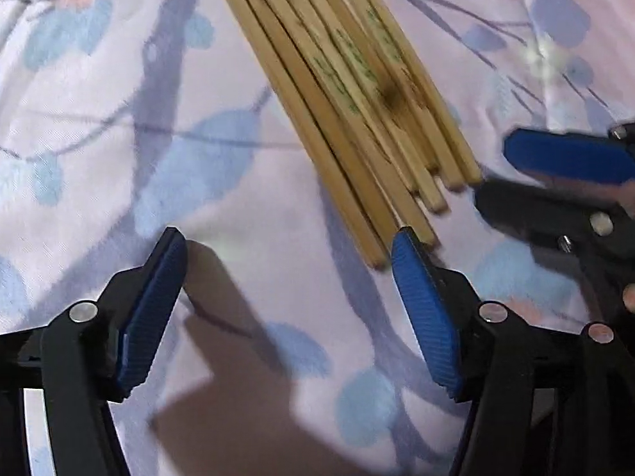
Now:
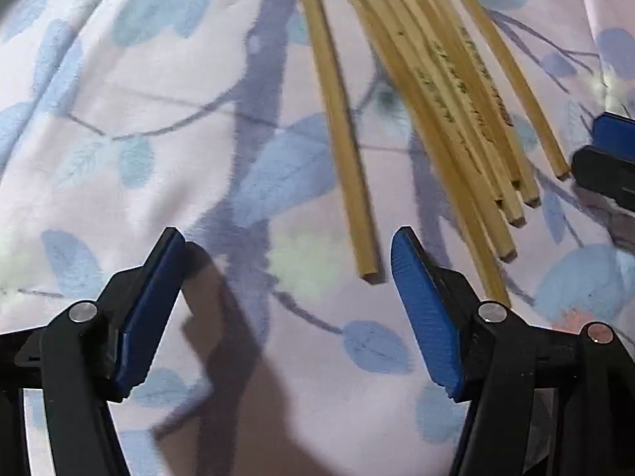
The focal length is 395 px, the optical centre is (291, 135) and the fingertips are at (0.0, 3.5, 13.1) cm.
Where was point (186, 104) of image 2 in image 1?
[89, 120]
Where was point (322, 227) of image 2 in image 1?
[222, 230]
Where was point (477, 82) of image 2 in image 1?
[384, 67]
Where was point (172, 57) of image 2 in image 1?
[76, 75]
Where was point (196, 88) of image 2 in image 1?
[97, 103]
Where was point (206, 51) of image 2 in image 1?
[106, 66]
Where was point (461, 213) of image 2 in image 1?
[370, 205]
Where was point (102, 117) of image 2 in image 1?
[17, 140]
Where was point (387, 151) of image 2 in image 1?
[287, 147]
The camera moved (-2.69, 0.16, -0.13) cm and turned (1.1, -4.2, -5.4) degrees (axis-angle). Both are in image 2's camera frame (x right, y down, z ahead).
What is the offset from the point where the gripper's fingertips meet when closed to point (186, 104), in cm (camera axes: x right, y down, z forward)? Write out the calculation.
Match in image 1: (89, 120)
Lens distortion: too large to triangulate
Depth by eye: about 14.3 cm
Right of the camera = (x - centre x) * depth / focal length = (186 - 291) * 14.3 / 395 = -3.8 cm
Down from the camera = (y - centre y) * depth / focal length = (104 - 135) * 14.3 / 395 = -1.1 cm
From the fingertips = (right, down, depth) - fingertips = (-3.8, -1.1, 14.3) - (0.0, 3.5, 13.1) = (-3.8, -4.6, 1.2) cm
Would closing now pinch that exact spot? no
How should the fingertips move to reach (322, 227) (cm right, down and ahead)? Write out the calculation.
Match in image 1: (222, 230)
Lens distortion: small
Corrected for the turn = (222, 230) rotated by (-1.1, 4.2, 5.4) degrees = (242, 231)
Disparity in x = 242 - 322 = -80 px
Pixels from centre = 242 - 291 = -49 px
Depth = (focal length * move right - pixels from centre * move ahead) / disparity = (395 * (-2.69) - (-49) * (-0.13)) / (-80) = (-1062.55 - 6.37) / (-80) = -1068.92 / (-80) = 13.4 cm
Right of the camera = (x - centre x) * depth / focal length = (322 - 291) * 13.4 / 395 = 1.1 cm
Down from the camera = (y - centre y) * depth / focal length = (227 - 135) * 13.4 / 395 = 3.1 cm
From the fingertips = (right, down, depth) - fingertips = (1.1, 3.1, 13.4) - (0.0, 3.5, 13.1) = (1.1, -0.4, 0.3) cm
Would closing now pinch that exact spot? yes
